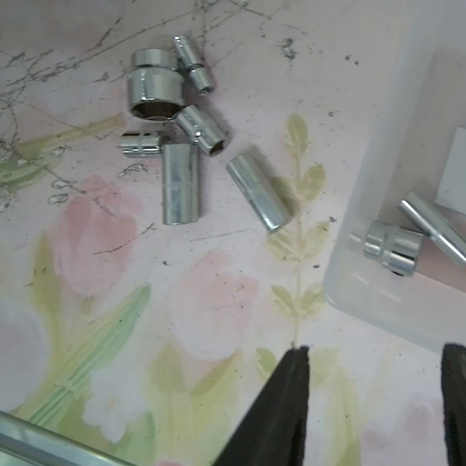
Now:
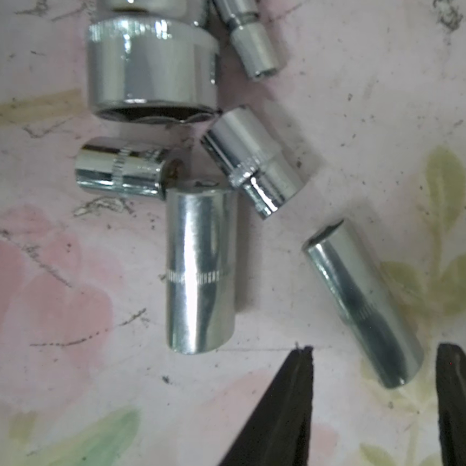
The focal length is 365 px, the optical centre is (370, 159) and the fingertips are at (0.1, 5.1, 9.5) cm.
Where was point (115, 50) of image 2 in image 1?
[138, 81]
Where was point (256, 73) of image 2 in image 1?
[201, 89]
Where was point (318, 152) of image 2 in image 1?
[235, 126]
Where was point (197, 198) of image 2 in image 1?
[175, 146]
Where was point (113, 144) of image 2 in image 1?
[137, 131]
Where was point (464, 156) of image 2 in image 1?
[304, 116]
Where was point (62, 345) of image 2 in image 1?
[110, 251]
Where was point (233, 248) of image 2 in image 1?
[194, 174]
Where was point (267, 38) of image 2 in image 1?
[206, 74]
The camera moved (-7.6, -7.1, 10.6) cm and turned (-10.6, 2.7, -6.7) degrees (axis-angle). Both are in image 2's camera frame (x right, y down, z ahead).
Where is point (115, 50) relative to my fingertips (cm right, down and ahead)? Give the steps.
Match in image 1: (138, 81)
Lens distortion: small
Without the rotation = (138, 81) rotated by (10.6, -2.7, 6.7) degrees = (112, -28)
Shift in y = -28 - 50 = -78 px
Pixels from centre = -28 - 159 = -187 px
Depth = (focal length × move down - pixels from centre × move ahead) / shift = (365 × (-7.1) - (-187) × 10.6) / (-78) = (-2591.5 - (-1982.2)) / (-78) = -609.3 / (-78) = 7.8 cm
Right of the camera = (x - centre x) × depth / focal length = (115 - 370) × 7.8 / 365 = -5.4 cm
Down from the camera = (y - centre y) × depth / focal length = (50 - 159) × 7.8 / 365 = -2.3 cm
From the fingertips = (right, down, depth) - fingertips = (-5.4, -2.3, 7.8) - (0.1, 5.1, 9.5) = (-5.5, -7.4, -1.7) cm
Between the fingers? no
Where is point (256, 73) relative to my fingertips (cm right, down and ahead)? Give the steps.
Match in image 1: (201, 89)
Lens distortion: small
Without the rotation = (201, 89) rotated by (10.6, -2.7, 6.7) degrees = (183, -10)
Shift in y = -10 - 73 = -83 px
Pixels from centre = -10 - 159 = -169 px
Depth = (focal length × move down - pixels from centre × move ahead) / shift = (365 × (-7.1) - (-169) × 10.6) / (-83) = (-2591.5 - (-1791.4)) / (-83) = -800.1 / (-83) = 9.6 cm
Right of the camera ≈ -3.0 cm
Down from the camera ≈ -2.1 cm
From the fingertips = (right, down, depth) - fingertips = (-3.0, -2.1, 9.6) - (0.1, 5.1, 9.5) = (-3.1, -7.2, 0.1) cm
Between the fingers? no
